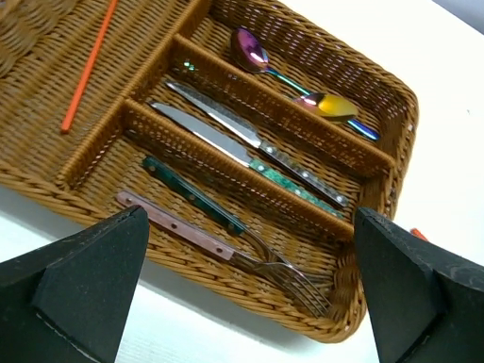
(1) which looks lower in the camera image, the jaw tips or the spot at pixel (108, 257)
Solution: the spot at pixel (108, 257)
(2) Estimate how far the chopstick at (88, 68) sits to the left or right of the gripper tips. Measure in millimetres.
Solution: 166 left
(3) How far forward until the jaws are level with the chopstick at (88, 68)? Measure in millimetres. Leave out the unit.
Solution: 223
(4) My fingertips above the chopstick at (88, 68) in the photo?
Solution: no
